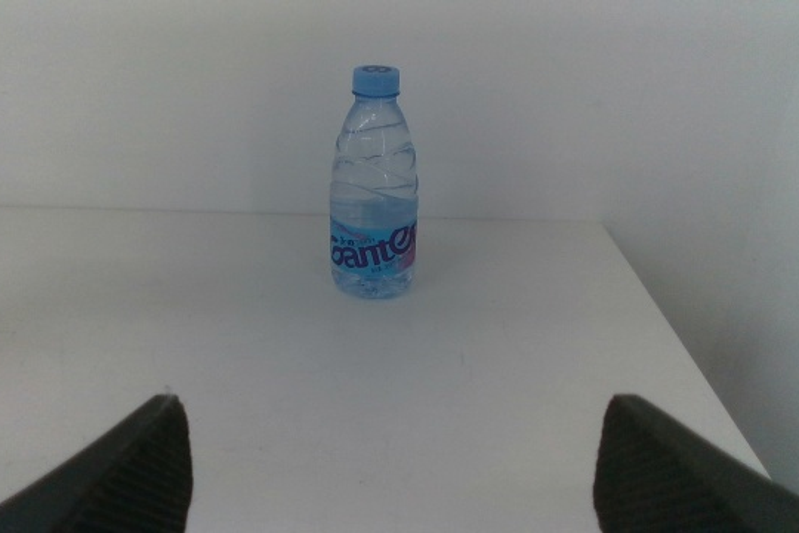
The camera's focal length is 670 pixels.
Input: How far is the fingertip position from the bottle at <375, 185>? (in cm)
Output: 37
